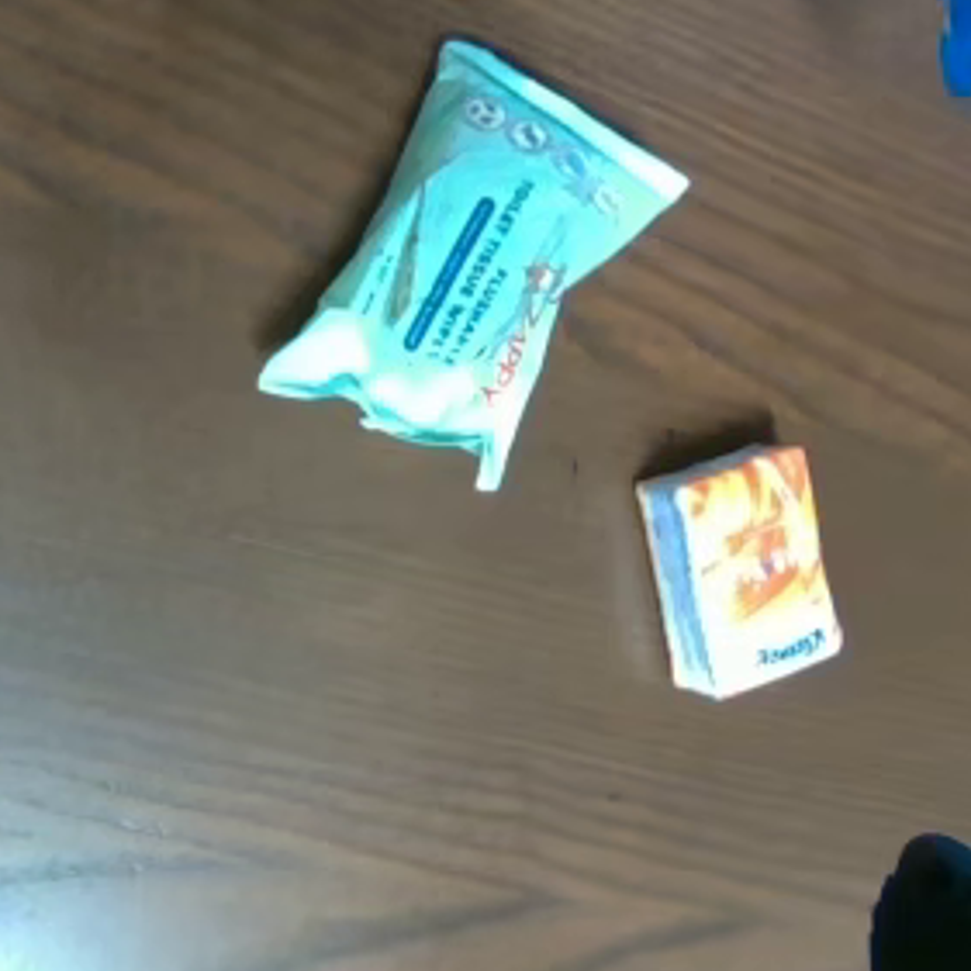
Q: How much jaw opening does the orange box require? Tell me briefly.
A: About 52mm, judging by the image.
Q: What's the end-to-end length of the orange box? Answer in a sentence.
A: It measures roughly 74mm.
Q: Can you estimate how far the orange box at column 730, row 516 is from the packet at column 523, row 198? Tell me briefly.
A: Around 124mm.
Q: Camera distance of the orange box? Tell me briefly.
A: 362mm or so.
